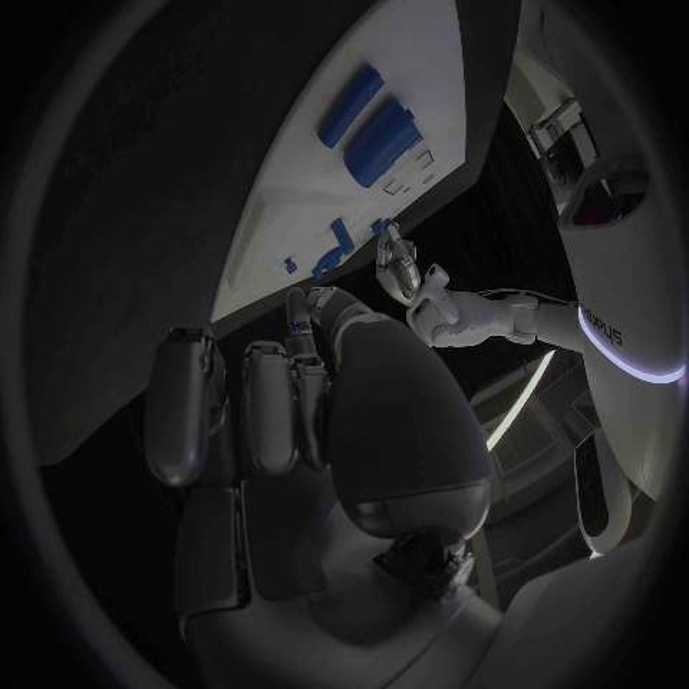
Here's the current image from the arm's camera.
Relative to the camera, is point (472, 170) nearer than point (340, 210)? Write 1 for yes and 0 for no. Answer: 0
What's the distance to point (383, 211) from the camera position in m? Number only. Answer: 0.32
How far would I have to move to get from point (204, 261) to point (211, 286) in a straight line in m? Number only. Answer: 0.05
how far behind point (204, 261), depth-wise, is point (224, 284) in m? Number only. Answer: 0.05
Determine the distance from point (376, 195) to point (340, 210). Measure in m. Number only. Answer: 0.07
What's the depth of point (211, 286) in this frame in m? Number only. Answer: 0.18
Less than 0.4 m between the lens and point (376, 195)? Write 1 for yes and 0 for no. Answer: 1
